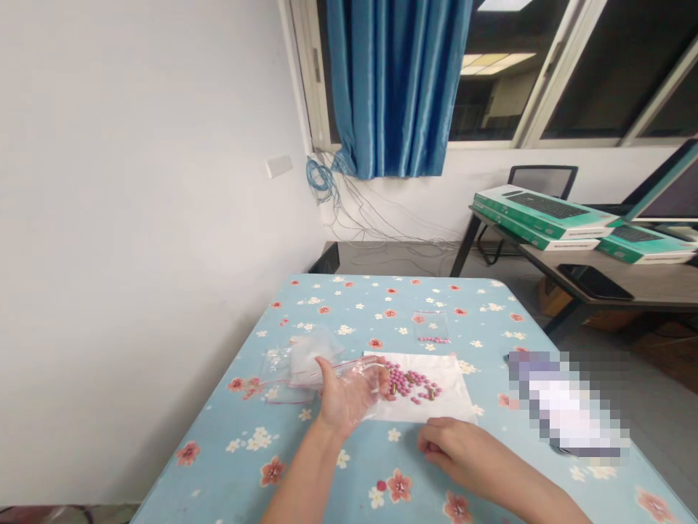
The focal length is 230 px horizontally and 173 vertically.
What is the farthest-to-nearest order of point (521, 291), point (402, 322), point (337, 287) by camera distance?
point (521, 291), point (337, 287), point (402, 322)

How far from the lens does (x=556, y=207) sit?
73.0cm

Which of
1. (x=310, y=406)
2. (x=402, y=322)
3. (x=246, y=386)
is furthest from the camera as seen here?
(x=402, y=322)

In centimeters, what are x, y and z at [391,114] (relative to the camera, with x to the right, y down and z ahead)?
(26.7, -121.7, 144.8)

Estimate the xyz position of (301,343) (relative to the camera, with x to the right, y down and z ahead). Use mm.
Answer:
(-93, 212, 459)

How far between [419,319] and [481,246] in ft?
6.568

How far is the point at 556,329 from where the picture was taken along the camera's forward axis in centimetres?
55.9

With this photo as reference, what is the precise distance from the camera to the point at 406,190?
75.45 inches

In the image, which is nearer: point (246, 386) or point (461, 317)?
point (246, 386)

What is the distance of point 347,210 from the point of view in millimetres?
2069

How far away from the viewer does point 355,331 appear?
0.482 metres

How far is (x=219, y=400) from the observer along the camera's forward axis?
37.3cm

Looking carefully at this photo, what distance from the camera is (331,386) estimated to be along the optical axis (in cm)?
30.2

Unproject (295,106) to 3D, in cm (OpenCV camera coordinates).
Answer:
(-31.2, -121.8, 140.0)

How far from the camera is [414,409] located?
1.103 ft

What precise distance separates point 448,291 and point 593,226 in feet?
1.587

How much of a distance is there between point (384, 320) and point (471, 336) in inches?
6.98

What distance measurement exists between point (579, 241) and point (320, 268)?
1114 mm

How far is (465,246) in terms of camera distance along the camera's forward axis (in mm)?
1193

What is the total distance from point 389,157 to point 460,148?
23.89 inches

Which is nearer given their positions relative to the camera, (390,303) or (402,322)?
(402,322)

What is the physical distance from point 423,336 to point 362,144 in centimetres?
170.4

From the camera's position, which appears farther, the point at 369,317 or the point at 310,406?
the point at 369,317
